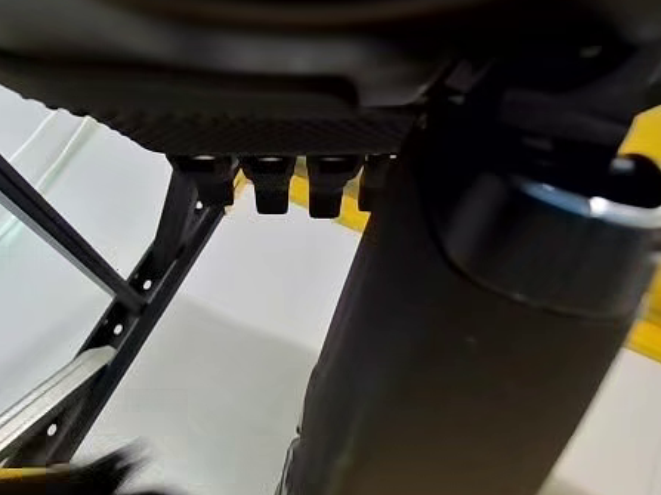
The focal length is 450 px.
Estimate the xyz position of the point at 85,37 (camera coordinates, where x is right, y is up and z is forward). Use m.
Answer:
(-0.031, 0.026, 0.054)

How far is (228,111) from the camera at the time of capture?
6.5 cm

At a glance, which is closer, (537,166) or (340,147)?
(537,166)

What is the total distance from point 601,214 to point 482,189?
14mm

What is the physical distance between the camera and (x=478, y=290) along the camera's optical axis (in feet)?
0.22

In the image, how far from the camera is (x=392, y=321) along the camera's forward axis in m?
0.07

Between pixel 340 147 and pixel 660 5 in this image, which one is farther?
pixel 340 147

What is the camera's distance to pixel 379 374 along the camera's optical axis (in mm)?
78

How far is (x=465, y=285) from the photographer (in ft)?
0.22

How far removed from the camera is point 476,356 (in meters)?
0.07

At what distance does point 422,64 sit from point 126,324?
0.62m

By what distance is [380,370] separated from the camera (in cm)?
7.7

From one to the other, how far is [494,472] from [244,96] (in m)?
0.07

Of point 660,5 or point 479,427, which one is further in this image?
point 479,427

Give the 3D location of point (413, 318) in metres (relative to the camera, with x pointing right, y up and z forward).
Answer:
(0.013, -0.011, 0.072)

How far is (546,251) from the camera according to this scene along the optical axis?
0.203 feet

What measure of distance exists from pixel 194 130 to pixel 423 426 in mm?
63

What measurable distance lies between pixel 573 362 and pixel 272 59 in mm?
61

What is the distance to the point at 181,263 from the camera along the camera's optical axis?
2.040 feet

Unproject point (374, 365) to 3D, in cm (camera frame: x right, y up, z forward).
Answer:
(0.8, -2.0, 7.8)
